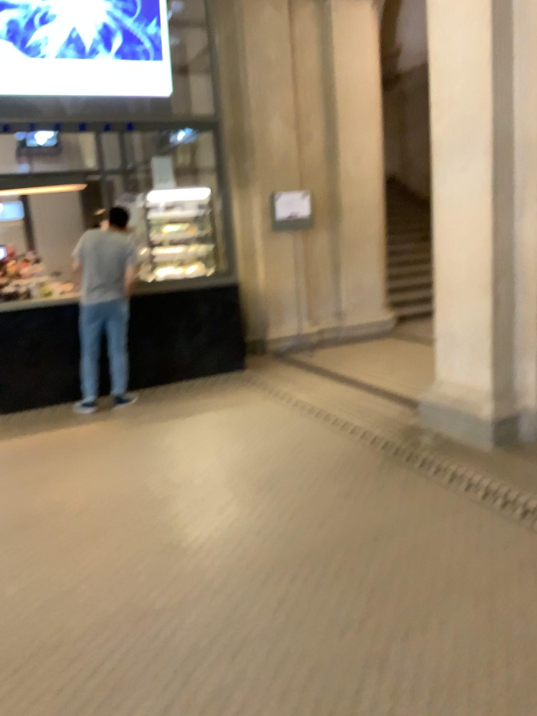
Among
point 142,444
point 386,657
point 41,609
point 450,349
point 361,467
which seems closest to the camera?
point 386,657

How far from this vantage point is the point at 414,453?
12.5ft

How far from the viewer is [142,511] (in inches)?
129

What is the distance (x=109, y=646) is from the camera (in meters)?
2.21

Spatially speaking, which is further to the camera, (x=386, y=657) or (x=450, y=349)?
(x=450, y=349)

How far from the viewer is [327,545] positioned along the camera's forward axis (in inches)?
110

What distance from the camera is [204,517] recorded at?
3.15 metres

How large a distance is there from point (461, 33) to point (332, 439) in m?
2.62

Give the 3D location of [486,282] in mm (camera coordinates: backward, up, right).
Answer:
(-3715, 452, 1337)

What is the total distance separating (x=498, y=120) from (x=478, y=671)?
2.98 metres

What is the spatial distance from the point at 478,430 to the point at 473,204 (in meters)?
1.43

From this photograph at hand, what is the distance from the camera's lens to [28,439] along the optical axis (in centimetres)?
466

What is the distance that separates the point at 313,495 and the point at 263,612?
3.40ft

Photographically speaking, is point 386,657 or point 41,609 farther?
point 41,609

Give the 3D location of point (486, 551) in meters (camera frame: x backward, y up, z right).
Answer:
(-2.65, -0.86, 0.95)

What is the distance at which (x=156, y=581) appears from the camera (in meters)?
2.60

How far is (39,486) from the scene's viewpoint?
3.73 metres

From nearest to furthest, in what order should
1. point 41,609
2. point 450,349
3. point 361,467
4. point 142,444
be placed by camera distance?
point 41,609
point 361,467
point 450,349
point 142,444

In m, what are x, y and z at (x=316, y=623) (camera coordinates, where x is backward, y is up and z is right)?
(-2.25, -1.00, 0.17)

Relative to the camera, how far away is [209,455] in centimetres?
403

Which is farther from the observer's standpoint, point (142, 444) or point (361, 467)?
point (142, 444)

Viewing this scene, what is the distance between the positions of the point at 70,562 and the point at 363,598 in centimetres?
137

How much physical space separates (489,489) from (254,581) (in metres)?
1.41
